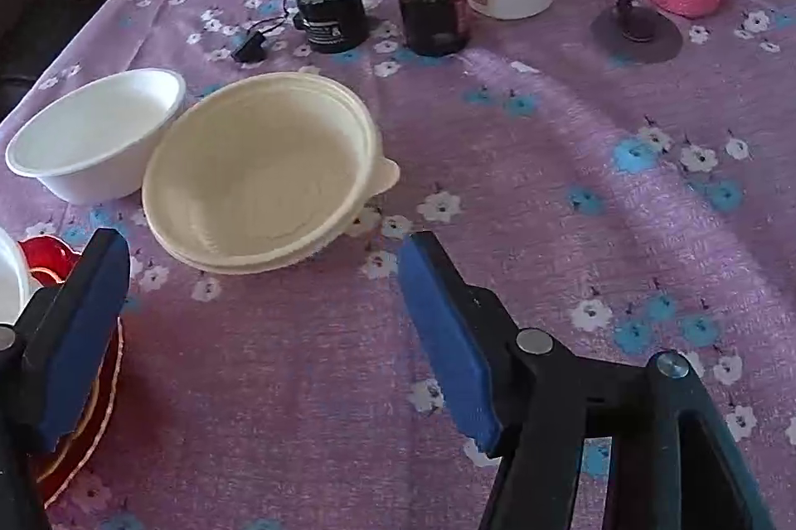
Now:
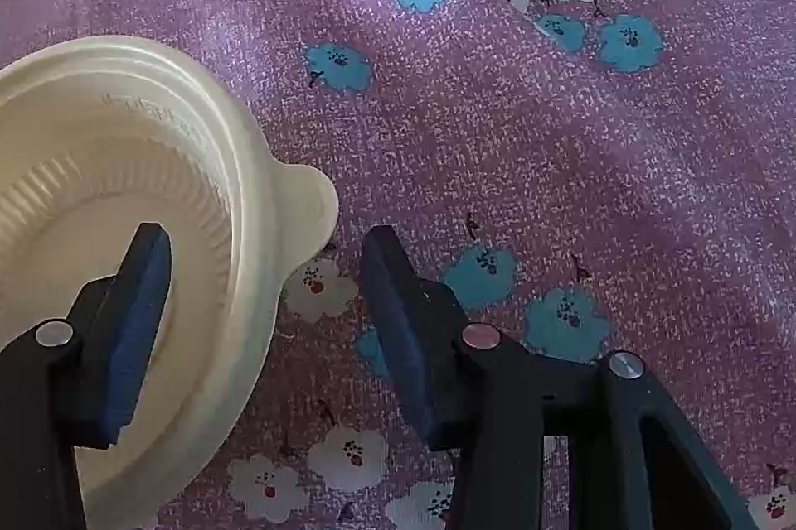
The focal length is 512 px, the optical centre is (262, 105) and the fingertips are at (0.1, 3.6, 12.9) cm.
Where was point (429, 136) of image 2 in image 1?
[633, 240]
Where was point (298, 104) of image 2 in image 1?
[569, 221]
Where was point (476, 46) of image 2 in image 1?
[659, 195]
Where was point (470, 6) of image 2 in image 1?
[659, 173]
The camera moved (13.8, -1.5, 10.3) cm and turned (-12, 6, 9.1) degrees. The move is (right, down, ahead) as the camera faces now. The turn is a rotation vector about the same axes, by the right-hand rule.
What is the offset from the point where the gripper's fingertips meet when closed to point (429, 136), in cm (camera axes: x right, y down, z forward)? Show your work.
Same point in image 1: (633, 240)
Lens distortion: too large to triangulate
Estimated depth ≈ 14.4 cm
Right of the camera ≈ 4.9 cm
Down from the camera ≈ 0.9 cm
From the fingertips = (right, down, depth) - fingertips = (4.9, 0.9, 14.4) - (0.1, 3.6, 12.9) = (4.8, -2.7, 1.5) cm
If I closed now, would that point be between the fingertips? no
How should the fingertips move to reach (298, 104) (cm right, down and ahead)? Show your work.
Same point in image 1: (569, 221)
Lens distortion: too large to triangulate
Estimated depth ≈ 16.6 cm
Right of the camera = (x - centre x) · depth / focal length = (298 - 262) · 16.6 / 512 = 1.2 cm
Down from the camera = (y - centre y) · depth / focal length = (104 - 105) · 16.6 / 512 = 0.0 cm
From the fingertips = (right, down, depth) - fingertips = (1.2, 0.0, 16.6) - (0.1, 3.6, 12.9) = (1.1, -3.6, 3.7) cm
If I closed now, would that point be between the fingertips? no
